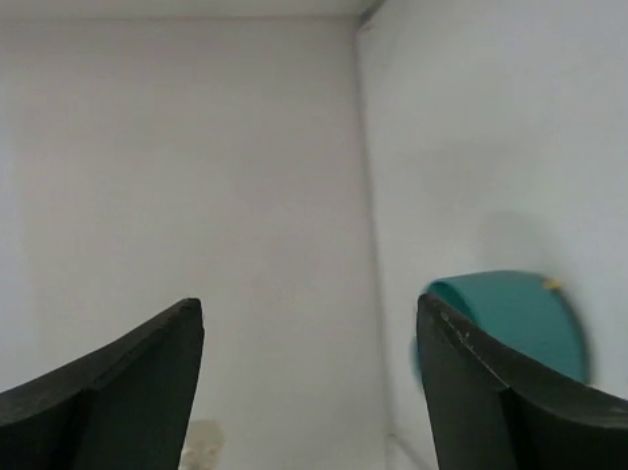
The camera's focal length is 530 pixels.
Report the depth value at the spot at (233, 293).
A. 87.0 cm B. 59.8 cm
A. 87.0 cm
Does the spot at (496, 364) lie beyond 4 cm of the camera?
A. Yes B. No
A. Yes
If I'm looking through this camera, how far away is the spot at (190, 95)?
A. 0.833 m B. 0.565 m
A. 0.833 m
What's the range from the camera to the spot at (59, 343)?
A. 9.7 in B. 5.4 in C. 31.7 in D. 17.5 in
C. 31.7 in
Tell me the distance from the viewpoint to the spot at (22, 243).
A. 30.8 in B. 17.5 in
A. 30.8 in
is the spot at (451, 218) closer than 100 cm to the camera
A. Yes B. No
A. Yes
